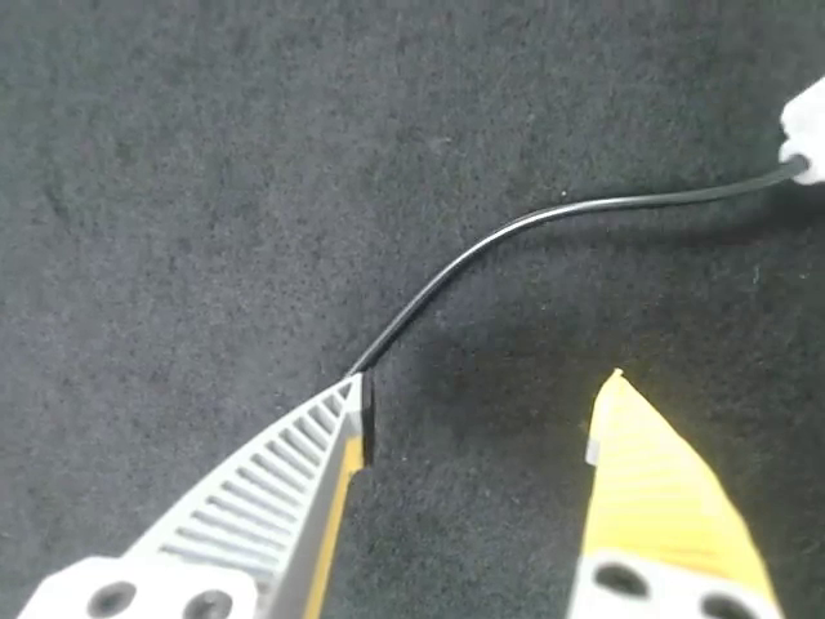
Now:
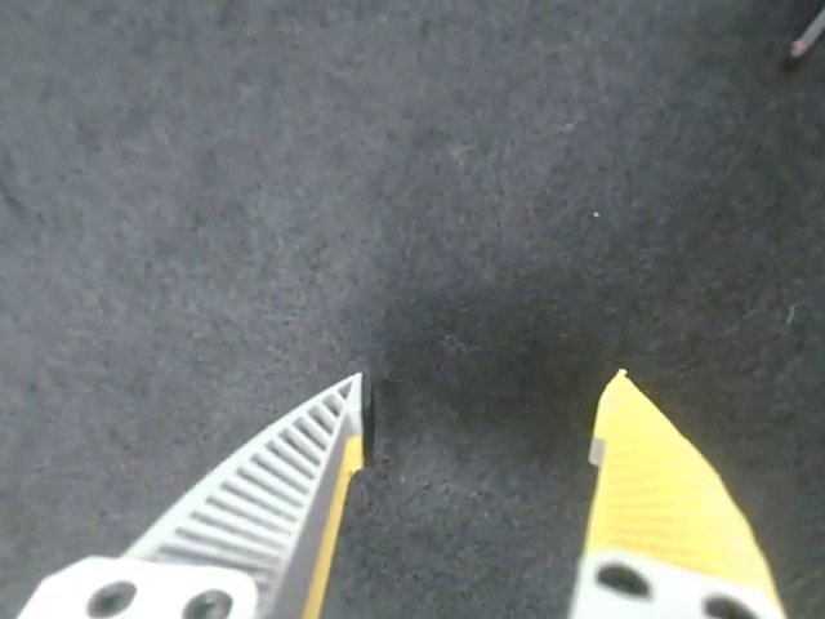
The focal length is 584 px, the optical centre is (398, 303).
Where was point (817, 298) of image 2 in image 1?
[781, 259]
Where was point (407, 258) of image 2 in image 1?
[398, 241]
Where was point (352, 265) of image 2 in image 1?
[349, 250]
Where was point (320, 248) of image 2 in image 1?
[321, 236]
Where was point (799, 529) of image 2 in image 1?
[807, 499]
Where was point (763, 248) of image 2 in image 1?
[721, 214]
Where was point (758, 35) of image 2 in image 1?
[687, 29]
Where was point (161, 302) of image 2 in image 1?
[182, 293]
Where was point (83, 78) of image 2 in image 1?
[122, 103]
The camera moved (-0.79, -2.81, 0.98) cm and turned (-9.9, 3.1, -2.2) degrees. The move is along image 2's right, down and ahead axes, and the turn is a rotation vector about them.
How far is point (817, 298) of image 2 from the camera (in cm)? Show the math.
In image 1: (781, 259)
Lens distortion: small
Corrected for the turn = (781, 259) rotated by (9.9, -3.1, 2.2) degrees = (750, 173)
Disparity in y = 173 - 298 = -125 px
Pixels from centre = 173 - 303 = -130 px
Depth = (focal length · move down - pixels from centre · move ahead) / disparity = (584 · (-2.81) - (-130) · 0.98) / (-125) = (-1641.04 - (-127.4)) / (-125) = -1513.64 / (-125) = 12.1 cm
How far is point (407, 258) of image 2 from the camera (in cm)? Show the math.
In image 1: (398, 241)
Lens distortion: small
Corrected for the turn = (398, 241) rotated by (9.9, -3.1, 2.2) degrees = (370, 135)
Disparity in y = 135 - 258 = -123 px
Pixels from centre = 135 - 303 = -168 px
Depth = (focal length · move down - pixels from centre · move ahead) / disparity = (584 · (-2.81) - (-168) · 0.98) / (-123) = (-1641.04 - (-164.64)) / (-123) = -1476.4 / (-123) = 12.0 cm
